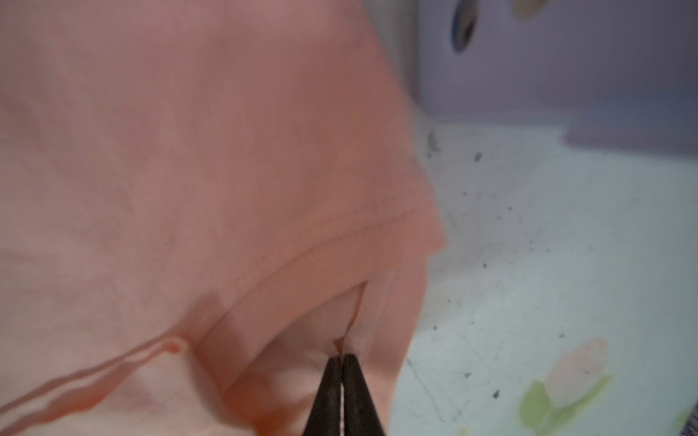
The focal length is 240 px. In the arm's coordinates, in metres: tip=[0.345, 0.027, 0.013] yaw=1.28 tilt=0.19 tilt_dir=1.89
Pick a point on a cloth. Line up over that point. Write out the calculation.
Cloth: pixel (221, 233)
Spot straight below the gripper: (339, 364)
Error right in the picture ≈ -0.034 m
Error up in the picture ≈ 0.054 m
Picture right, in the arm's axes = (cos(yaw), sin(yaw)) = (cos(1.28), sin(1.28)) = (0.287, 0.958)
Picture up, in the arm's axes = (-sin(yaw), cos(yaw)) = (-0.958, 0.287)
Move = error right · picture right + error up · picture up = -0.034 · (0.287, 0.958) + 0.054 · (-0.958, 0.287) = (-0.061, -0.017) m
Target = tip + move = (0.345, 0.027) + (-0.061, -0.017) = (0.284, 0.010) m
Length of the move = √((-0.061)² + (-0.017)²) = 0.063 m
Lined up before moving (within 0.02 m)? 0.063 ≥ 0.02, so no
